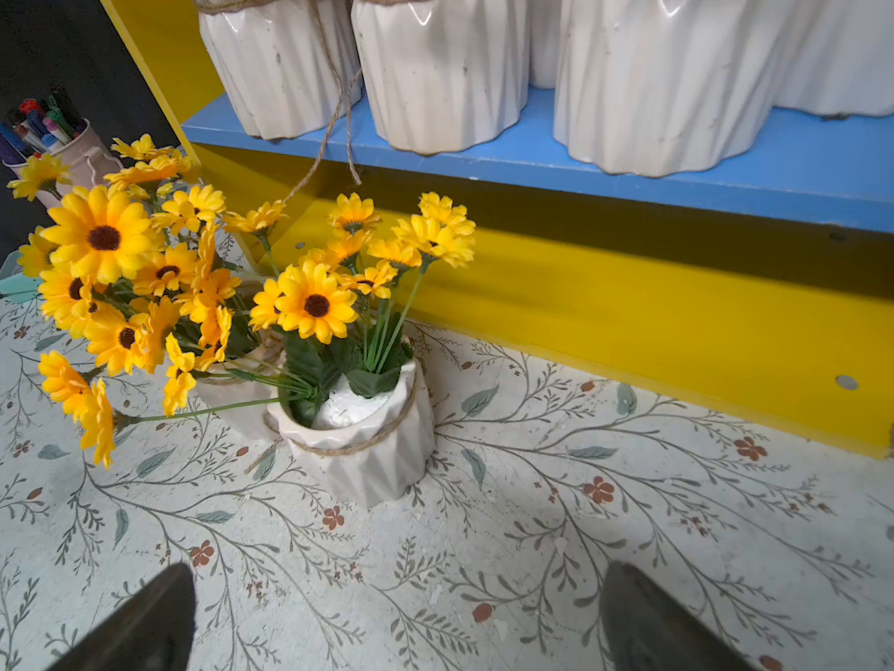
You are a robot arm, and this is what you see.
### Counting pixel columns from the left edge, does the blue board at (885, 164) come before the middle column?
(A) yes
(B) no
B

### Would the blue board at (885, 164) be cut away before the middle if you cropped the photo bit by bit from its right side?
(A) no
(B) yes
B

